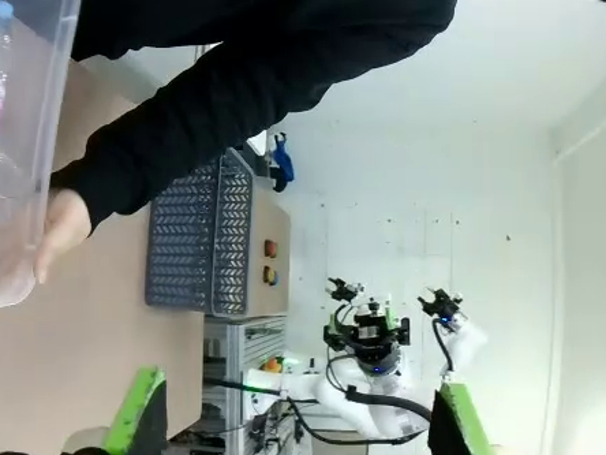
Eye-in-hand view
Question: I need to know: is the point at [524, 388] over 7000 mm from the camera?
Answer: No.

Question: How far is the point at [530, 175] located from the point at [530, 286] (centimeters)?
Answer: About 88.0 cm.

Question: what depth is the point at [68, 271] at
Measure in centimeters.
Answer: About 60.1 cm.

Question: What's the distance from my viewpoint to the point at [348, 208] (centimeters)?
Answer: About 383.9 cm.

